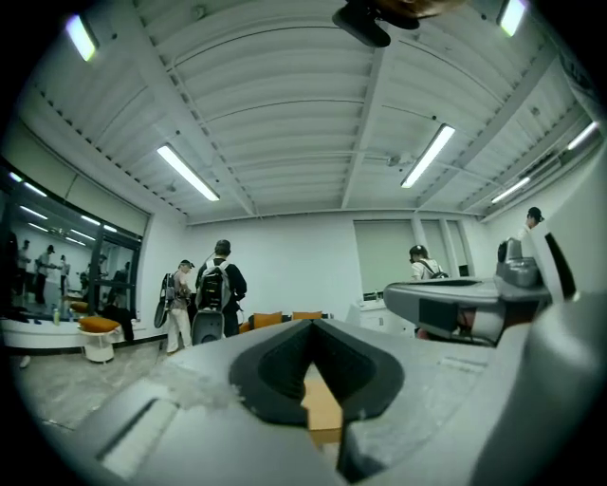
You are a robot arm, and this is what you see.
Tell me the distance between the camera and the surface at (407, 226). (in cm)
289
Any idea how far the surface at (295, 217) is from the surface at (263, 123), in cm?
186
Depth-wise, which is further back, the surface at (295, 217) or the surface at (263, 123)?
surface at (295, 217)
